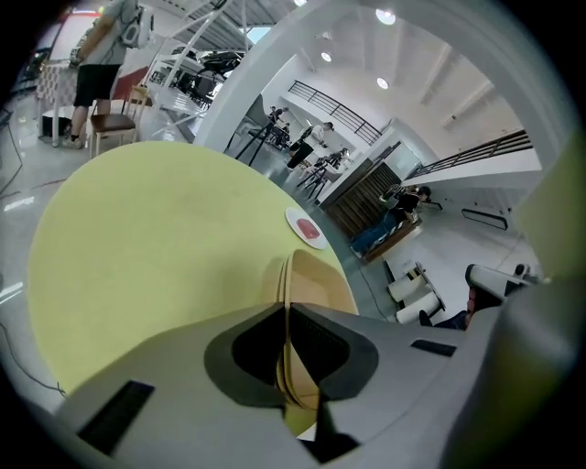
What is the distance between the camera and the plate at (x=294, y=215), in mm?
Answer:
approx. 374 millimetres
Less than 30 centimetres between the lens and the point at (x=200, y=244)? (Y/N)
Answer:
Y
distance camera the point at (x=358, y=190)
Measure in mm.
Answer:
approx. 3303 millimetres
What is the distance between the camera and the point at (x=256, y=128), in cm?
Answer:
approx. 125.7 centimetres
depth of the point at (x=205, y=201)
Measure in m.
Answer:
approx. 0.207 metres
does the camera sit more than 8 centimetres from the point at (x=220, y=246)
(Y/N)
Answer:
Y
